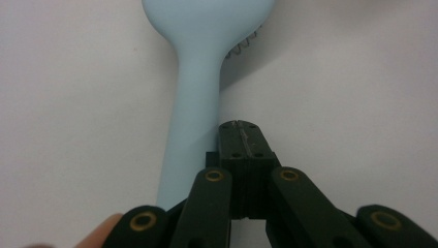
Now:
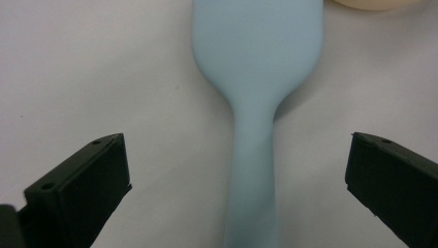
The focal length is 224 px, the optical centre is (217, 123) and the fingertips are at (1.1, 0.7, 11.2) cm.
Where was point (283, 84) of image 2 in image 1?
[232, 29]
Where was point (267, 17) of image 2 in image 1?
out of view
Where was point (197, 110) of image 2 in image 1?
[154, 71]
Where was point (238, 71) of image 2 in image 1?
[185, 16]
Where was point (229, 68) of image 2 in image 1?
[177, 13]
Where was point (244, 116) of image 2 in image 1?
[189, 63]
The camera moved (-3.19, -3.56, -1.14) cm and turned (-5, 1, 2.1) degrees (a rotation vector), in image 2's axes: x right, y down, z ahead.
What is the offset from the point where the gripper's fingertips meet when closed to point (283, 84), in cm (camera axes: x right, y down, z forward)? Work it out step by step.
In image 1: (232, 29)
Lens distortion: small
With the camera's turn undone = (232, 29) rotated by (5, -1, -2.1) degrees = (225, 5)
Parallax in y = 5 - 84 = -79 px
Pixels from centre = 5 - 123 = -118 px
Depth = (focal length × move down - pixels from centre × move ahead) / parallax = (224 × (-3.56) - (-118) × (-1.14)) / (-79) = (-797.44 - 134.52) / (-79) = -931.96 / (-79) = 11.8 cm
Right of the camera = (x - centre x) × depth / focal length = (283 - 217) × 11.8 / 224 = 3.5 cm
Down from the camera = (y - centre y) × depth / focal length = (84 - 123) × 11.8 / 224 = -2.1 cm
From the fingertips = (right, down, depth) - fingertips = (3.5, -2.1, 11.8) - (1.1, 0.7, 11.2) = (2.4, -2.8, 0.6) cm
Between the fingers? no
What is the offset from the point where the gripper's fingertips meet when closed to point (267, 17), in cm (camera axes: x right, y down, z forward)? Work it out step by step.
In image 1: out of view, so can't triangulate
Depth by eye ≈ 11.9 cm
Right of the camera = (x - centre x) × depth / focal length = (267 - 217) × 11.9 / 224 = 2.7 cm
Down from the camera = (y - centre y) × depth / focal length = (17 - 123) × 11.9 / 224 = -5.6 cm
From the fingertips = (right, down, depth) - fingertips = (2.7, -5.6, 11.9) - (1.1, 0.7, 11.2) = (1.6, -6.3, 0.7) cm
Between the fingers? no
